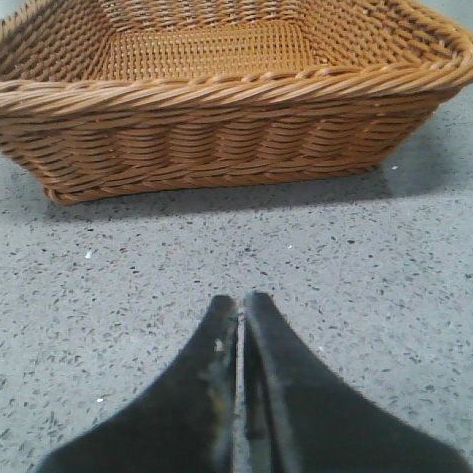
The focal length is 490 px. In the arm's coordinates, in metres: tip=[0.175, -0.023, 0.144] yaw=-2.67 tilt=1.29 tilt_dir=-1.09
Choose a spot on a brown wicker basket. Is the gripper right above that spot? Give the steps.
Brown wicker basket: at (112, 93)
Where the gripper would land: (234, 444)
Offset right in the image ≈ -0.045 m
Offset up in the image ≈ 0.101 m
Image right, in the arm's axes = (cos(yaw), sin(yaw)) = (cos(-2.67), sin(-2.67)) = (-0.891, -0.454)
Image up, in the arm's axes = (-sin(yaw), cos(yaw)) = (0.454, -0.891)
Move = offset right · image right + offset up · image up = -0.045 · (-0.891, -0.454) + 0.101 · (0.454, -0.891) = (0.086, -0.070) m
Target = tip + move = (0.175, -0.023) + (0.086, -0.070) = (0.261, -0.093) m
Length of the move = √(0.086² + (-0.070)²) = 0.111 m
Lined up (within 0.02 m)? 0.111 ≥ 0.02, so no
